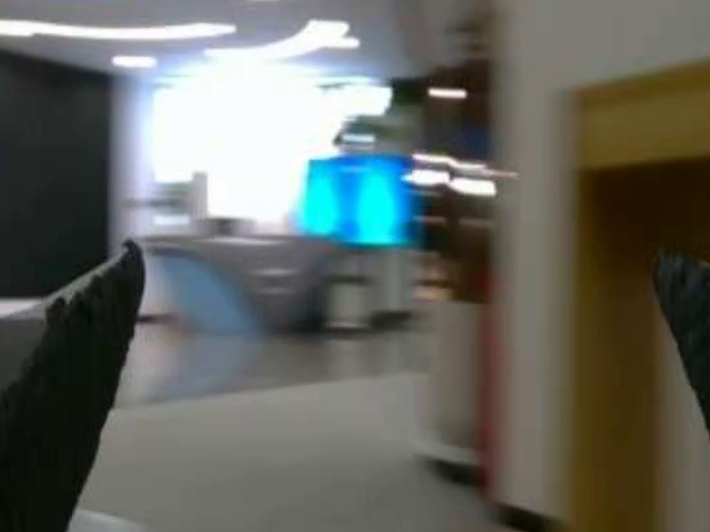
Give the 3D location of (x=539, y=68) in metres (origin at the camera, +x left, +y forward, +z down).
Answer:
(-0.510, 1.734, -0.410)

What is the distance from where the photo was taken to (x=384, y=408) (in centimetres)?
326.2

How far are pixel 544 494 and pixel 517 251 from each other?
505 mm

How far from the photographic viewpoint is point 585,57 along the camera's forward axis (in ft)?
5.349

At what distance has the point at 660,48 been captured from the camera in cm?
148.6

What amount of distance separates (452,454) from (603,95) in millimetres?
1381

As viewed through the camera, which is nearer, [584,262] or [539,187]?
[584,262]

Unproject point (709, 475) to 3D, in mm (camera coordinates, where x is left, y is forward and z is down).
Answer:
(-791, 1383, 353)

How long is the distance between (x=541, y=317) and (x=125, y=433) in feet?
5.914

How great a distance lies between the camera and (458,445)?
2128mm

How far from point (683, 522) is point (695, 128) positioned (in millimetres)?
842

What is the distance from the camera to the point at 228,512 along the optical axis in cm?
181.0

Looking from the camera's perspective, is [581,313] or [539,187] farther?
[539,187]

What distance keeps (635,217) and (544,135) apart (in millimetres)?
715

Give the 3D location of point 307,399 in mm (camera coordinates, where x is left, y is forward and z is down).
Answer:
(267, 3440, 559)

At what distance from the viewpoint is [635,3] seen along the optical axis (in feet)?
5.032

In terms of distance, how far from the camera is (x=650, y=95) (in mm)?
902

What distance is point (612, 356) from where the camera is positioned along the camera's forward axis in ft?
3.215

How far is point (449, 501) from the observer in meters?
1.920

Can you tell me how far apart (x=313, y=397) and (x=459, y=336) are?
157.6 centimetres
